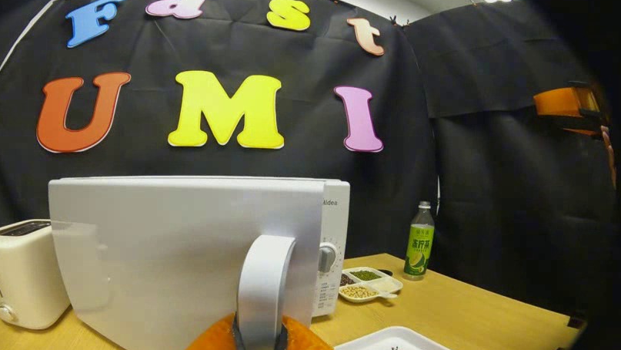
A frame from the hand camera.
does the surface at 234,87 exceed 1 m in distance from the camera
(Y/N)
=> N
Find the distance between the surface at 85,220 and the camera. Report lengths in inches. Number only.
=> 5.5
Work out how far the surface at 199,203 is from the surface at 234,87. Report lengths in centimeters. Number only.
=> 66.0
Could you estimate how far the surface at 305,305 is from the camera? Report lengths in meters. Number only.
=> 0.133
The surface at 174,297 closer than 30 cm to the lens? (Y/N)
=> Y
